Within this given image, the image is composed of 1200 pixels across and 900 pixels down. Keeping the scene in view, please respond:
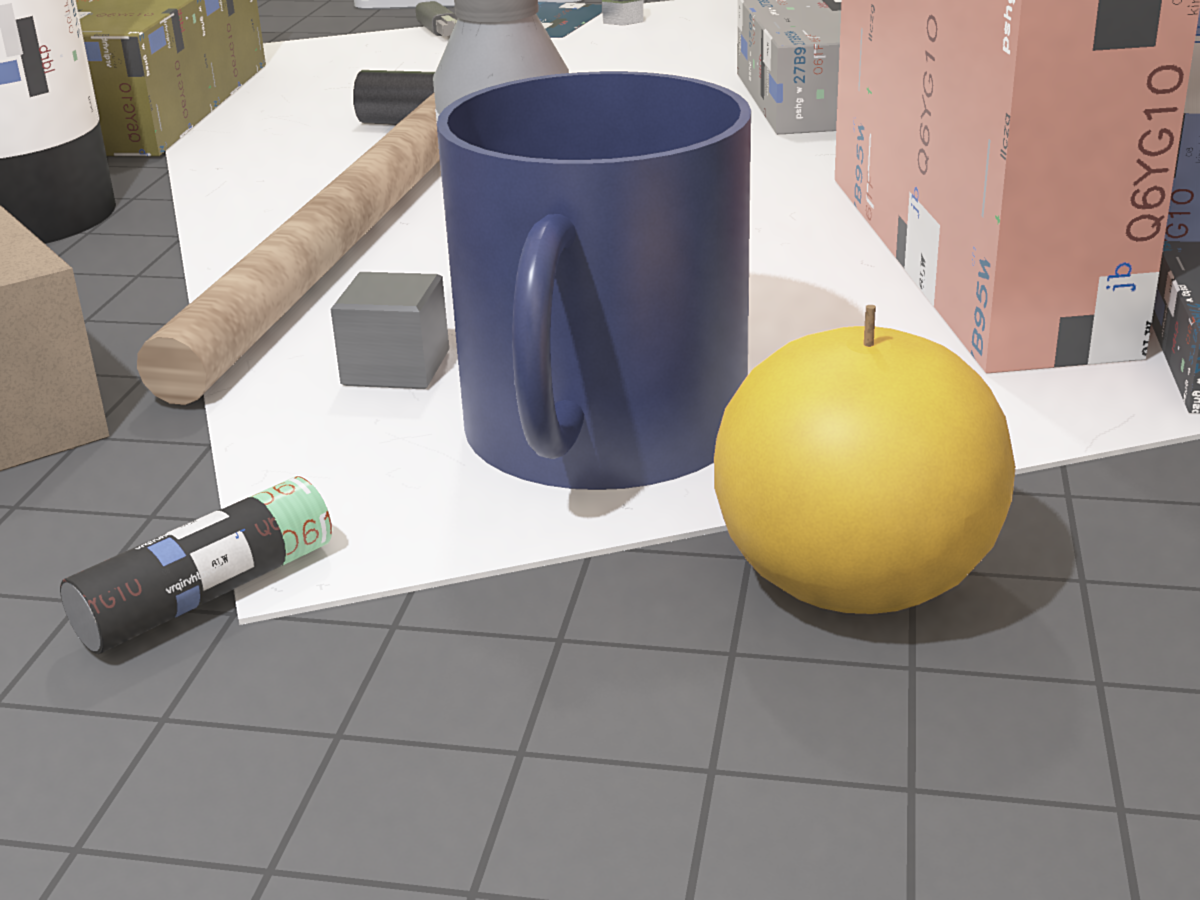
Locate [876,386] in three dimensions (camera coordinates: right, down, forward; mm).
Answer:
(65, -15, 357)

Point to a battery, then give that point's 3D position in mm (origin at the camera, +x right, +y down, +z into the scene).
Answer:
(194, 563), at (-104, 29, 390)

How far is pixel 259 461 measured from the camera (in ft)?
1.54

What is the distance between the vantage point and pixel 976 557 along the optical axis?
14.53 inches

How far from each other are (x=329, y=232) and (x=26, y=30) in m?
0.15

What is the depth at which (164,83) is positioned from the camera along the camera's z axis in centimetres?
74.7

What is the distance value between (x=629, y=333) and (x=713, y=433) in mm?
48

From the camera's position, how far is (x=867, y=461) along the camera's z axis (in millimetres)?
350

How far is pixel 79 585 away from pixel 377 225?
0.30 meters

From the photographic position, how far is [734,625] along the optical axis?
0.39 metres

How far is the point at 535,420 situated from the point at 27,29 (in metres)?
0.34

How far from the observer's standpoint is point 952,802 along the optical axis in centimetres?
32.9

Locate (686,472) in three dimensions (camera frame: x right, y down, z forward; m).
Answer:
(0.026, 0.007, 0.453)

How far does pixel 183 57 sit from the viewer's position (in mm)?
770

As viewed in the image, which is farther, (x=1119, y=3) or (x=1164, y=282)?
(x=1164, y=282)

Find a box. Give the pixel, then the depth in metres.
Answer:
(791, 61), 0.722 metres

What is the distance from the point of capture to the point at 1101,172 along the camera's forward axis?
0.47m

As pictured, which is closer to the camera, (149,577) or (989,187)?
(149,577)

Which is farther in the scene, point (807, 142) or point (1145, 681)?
point (807, 142)
